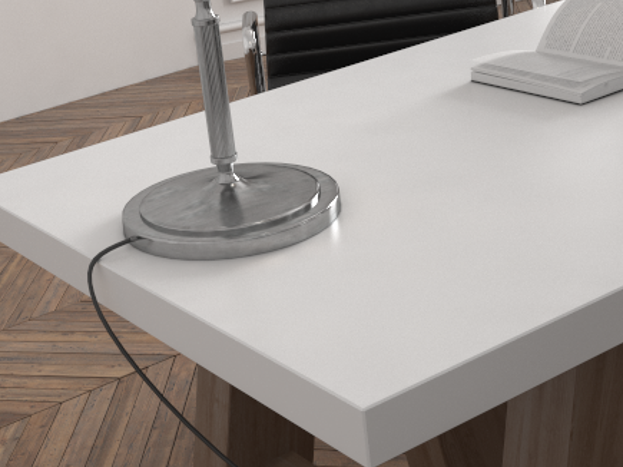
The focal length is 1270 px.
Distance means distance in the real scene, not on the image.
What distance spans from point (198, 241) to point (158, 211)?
11 cm

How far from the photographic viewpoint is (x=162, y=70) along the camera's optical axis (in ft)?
17.3

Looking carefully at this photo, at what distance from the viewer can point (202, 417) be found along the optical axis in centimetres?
203

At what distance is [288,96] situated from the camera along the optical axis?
6.69ft

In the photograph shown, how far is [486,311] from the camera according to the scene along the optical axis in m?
1.26

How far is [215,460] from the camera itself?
202 cm

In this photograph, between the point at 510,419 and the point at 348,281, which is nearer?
the point at 348,281

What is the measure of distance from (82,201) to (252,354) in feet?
1.72

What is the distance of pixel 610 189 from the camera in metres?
1.52

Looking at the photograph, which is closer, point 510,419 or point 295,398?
point 295,398

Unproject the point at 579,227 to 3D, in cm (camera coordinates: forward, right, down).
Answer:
(143, 29, -1)

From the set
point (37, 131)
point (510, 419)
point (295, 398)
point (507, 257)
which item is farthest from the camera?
point (37, 131)

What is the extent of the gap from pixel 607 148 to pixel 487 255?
36cm

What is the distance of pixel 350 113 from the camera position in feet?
6.28

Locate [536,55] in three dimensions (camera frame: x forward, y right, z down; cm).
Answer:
(200, 35, -28)

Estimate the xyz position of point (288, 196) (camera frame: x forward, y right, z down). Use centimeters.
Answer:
(152, -3, -4)

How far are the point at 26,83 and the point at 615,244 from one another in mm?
3862

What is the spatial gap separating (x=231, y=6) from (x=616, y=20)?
3.55 meters

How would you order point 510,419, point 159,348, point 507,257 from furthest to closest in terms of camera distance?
1. point 159,348
2. point 510,419
3. point 507,257

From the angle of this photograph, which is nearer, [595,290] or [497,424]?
[595,290]

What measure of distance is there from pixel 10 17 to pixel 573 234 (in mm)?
3777

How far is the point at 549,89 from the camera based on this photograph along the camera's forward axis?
1875 mm

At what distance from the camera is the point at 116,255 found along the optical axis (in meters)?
1.48
